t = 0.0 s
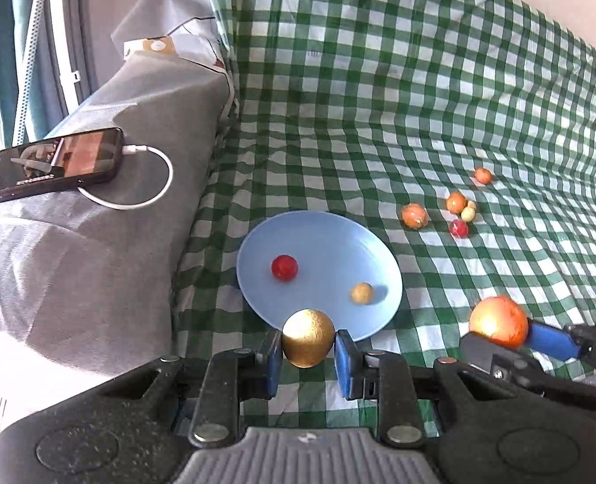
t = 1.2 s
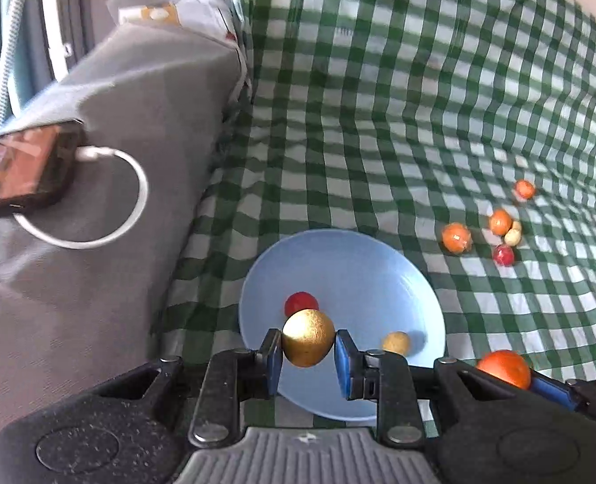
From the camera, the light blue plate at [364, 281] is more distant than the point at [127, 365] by 15.8 centimeters.
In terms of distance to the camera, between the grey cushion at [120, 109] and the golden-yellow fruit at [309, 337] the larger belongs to the grey cushion.
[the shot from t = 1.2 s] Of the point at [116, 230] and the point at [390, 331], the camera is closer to the point at [116, 230].
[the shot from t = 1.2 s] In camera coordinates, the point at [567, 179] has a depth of 59.6 centimeters.
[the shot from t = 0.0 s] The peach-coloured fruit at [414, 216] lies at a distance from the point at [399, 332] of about 20.3 centimeters.
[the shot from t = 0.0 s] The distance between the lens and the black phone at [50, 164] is 22.9 centimeters.
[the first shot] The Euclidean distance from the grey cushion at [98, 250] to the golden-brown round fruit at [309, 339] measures 18.7 centimeters.
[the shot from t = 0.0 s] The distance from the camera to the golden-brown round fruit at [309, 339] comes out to 12.7 centimeters.
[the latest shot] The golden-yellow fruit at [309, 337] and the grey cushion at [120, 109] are 23.3 centimeters apart.
